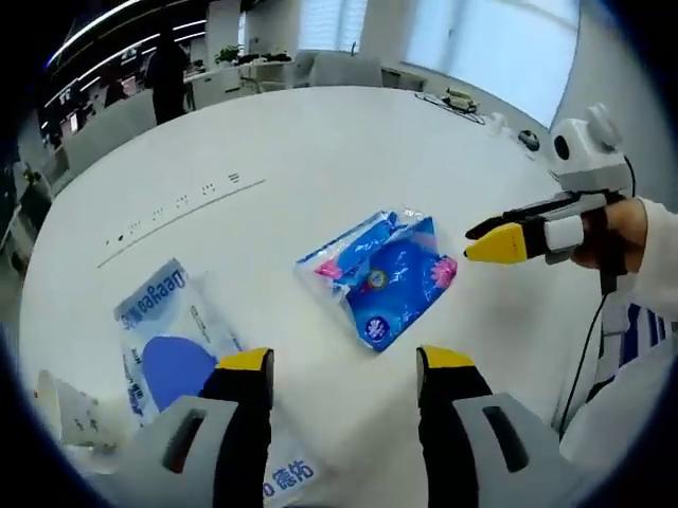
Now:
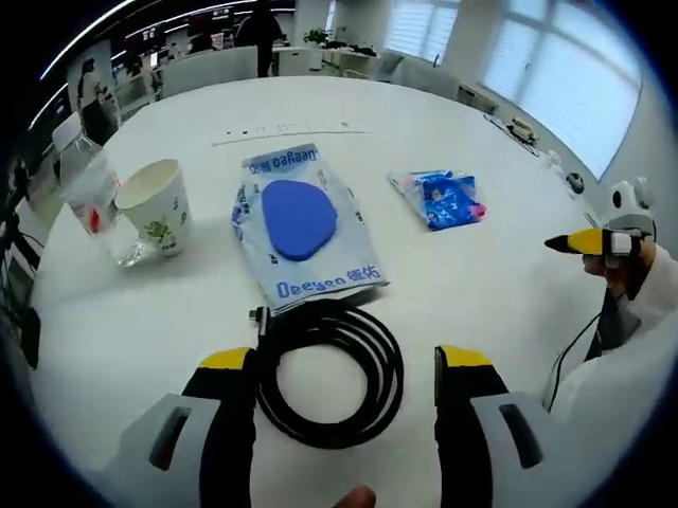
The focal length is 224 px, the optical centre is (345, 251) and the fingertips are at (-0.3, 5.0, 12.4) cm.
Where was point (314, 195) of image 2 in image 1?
[195, 355]
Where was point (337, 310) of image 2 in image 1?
out of view
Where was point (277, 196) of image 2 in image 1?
[158, 366]
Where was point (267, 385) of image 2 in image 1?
out of view
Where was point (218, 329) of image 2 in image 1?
out of view
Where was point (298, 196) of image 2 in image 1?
[179, 361]
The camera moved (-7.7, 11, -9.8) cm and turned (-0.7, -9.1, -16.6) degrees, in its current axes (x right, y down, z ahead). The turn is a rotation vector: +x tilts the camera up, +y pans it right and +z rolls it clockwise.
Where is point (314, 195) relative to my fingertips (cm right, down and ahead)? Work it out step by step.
Same point in image 1: (195, 355)
Lens distortion: too large to triangulate
Depth ≈ 24.3 cm
Right of the camera ≈ -3.5 cm
Down from the camera ≈ -6.3 cm
Offset = (right, down, depth) - fingertips = (-3.5, -6.3, 24.3) - (-0.3, 5.0, 12.4) = (-3.2, -11.3, 11.9) cm
Between the fingers? no
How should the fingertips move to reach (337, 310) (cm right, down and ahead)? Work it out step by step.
Same point in image 1: out of view, so can't triangulate
Depth ≈ 16.4 cm
Right of the camera ≈ -0.6 cm
Down from the camera ≈ 4.5 cm
Offset = (right, down, depth) - fingertips = (-0.6, 4.5, 16.4) - (-0.3, 5.0, 12.4) = (-0.3, -0.5, 4.0) cm
Between the fingers? no
